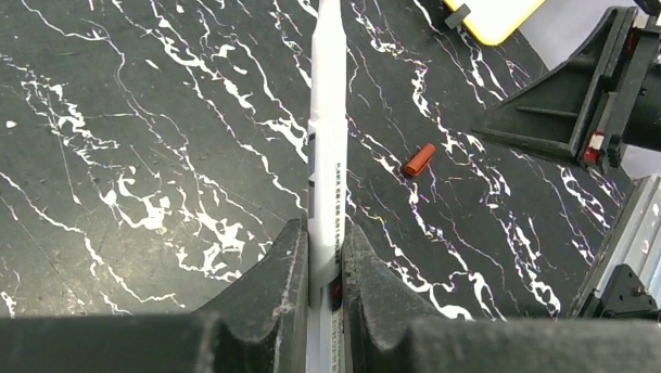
From the camera, how far is point x=586, y=152?
Around 305 mm
How far is point x=647, y=218 from me, looking through this camera?
Around 614 mm
Is point x=42, y=61 farther from the camera than point x=290, y=314?
Yes
